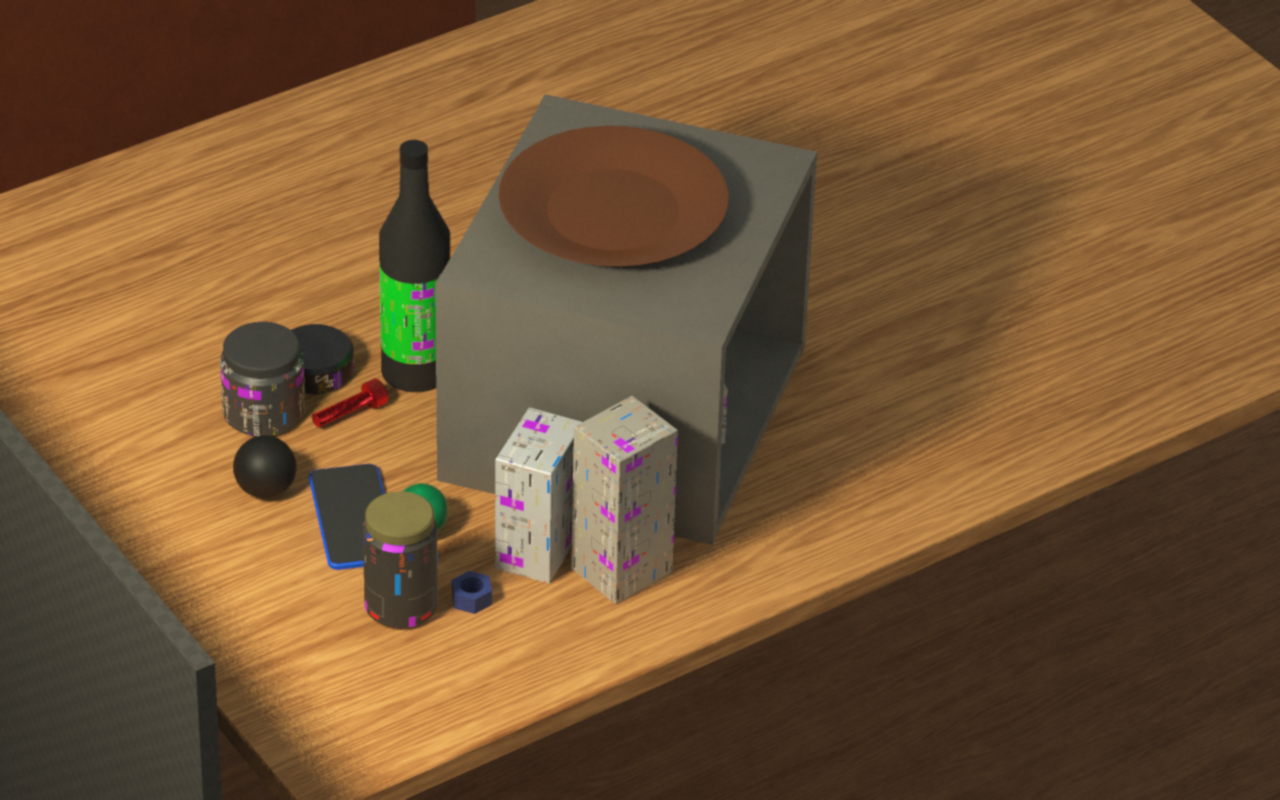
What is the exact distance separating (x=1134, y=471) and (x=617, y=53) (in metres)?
0.904

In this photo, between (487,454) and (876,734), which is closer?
(487,454)

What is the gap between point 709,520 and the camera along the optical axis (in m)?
4.618

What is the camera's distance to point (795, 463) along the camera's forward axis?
4.740m

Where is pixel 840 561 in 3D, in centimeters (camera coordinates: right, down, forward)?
(20.8, 16.7, 462.4)

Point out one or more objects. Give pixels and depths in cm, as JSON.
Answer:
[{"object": "jar", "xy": [262, 379], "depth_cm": 469.9}, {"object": "bottle", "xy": [411, 276], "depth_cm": 471.1}]

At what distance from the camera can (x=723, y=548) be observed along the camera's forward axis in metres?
4.635

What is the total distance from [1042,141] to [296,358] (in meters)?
0.989

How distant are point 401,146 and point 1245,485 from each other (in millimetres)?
1750

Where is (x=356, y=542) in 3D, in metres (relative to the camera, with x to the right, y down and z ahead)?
(-0.293, 0.147, 4.616)

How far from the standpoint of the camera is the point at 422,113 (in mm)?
5199

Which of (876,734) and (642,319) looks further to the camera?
(876,734)

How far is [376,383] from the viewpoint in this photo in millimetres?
4777

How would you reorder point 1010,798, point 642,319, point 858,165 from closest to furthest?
point 642,319 → point 858,165 → point 1010,798

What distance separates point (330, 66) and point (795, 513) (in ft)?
5.325

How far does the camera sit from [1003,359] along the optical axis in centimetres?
488.1

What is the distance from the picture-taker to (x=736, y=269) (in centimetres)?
456.2

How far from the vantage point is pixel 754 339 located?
15.984ft
